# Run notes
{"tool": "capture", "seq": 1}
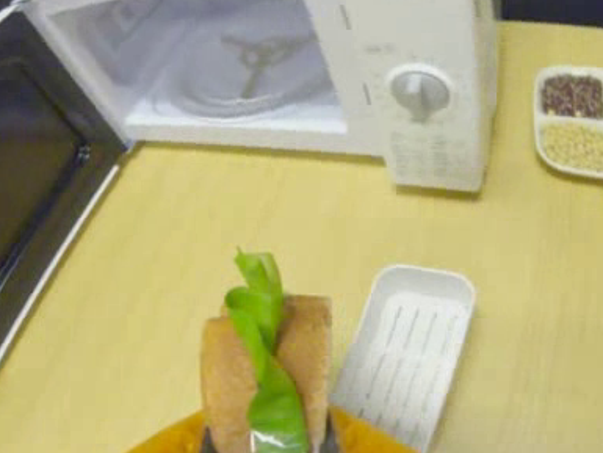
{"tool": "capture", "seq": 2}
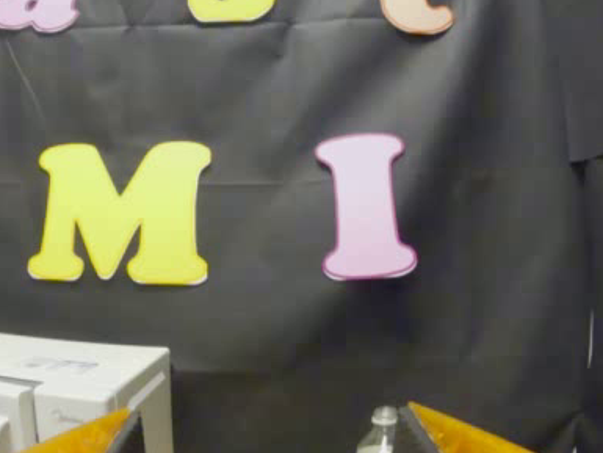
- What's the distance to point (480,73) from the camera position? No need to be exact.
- approximately 38 inches
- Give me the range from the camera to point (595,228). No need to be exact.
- approximately 33 inches
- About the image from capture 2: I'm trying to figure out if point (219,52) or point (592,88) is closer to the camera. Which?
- point (592,88)
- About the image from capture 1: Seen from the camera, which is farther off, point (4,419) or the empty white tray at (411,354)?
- point (4,419)
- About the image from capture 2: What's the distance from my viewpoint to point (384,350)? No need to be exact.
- approximately 36 inches
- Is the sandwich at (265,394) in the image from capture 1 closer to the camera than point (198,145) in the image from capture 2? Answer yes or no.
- yes
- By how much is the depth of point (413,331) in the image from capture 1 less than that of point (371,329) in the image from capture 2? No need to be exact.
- 22 inches
